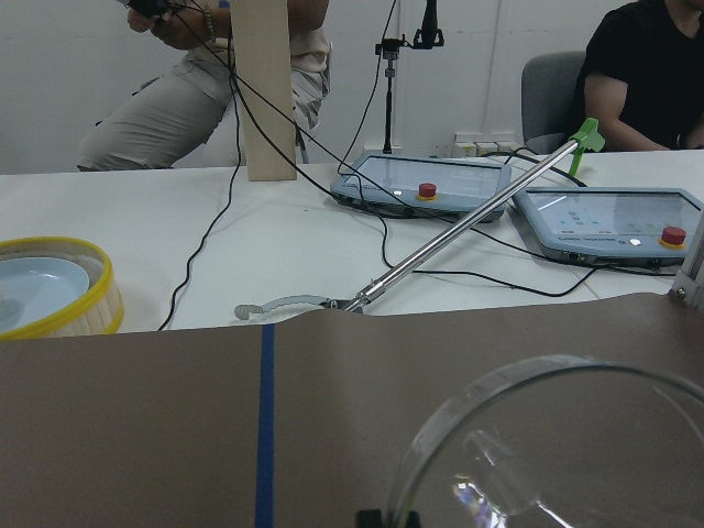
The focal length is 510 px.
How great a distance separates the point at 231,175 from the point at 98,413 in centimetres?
72.4

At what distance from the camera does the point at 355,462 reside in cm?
30.6

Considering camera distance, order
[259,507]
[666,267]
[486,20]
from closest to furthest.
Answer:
[259,507], [666,267], [486,20]

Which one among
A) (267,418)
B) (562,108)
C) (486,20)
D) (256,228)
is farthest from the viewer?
(486,20)

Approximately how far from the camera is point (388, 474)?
0.298m

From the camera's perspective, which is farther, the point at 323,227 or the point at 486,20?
the point at 486,20

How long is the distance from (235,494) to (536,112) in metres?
1.583

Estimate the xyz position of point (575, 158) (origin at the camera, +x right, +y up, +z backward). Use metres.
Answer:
(0.419, 0.203, -0.961)

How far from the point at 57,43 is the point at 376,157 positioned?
1.579 m

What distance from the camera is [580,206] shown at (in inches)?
32.06

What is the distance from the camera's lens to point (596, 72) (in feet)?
4.730

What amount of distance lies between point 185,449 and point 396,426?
13.2cm

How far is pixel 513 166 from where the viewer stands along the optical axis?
101.1 centimetres

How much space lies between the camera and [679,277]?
44.8cm

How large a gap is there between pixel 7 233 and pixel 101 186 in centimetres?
19.9

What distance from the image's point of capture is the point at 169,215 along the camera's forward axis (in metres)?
0.853

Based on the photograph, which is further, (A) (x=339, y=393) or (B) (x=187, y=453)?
(A) (x=339, y=393)

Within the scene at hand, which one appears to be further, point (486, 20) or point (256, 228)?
point (486, 20)

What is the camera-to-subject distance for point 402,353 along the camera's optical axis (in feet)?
1.284

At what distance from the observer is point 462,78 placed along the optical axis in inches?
86.22

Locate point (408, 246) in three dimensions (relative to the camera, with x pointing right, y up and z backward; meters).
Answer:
(0.083, 0.030, -0.761)

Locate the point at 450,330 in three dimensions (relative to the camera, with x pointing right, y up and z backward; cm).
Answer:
(8.0, -5.2, -41.6)

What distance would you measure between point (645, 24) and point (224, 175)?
1.214m
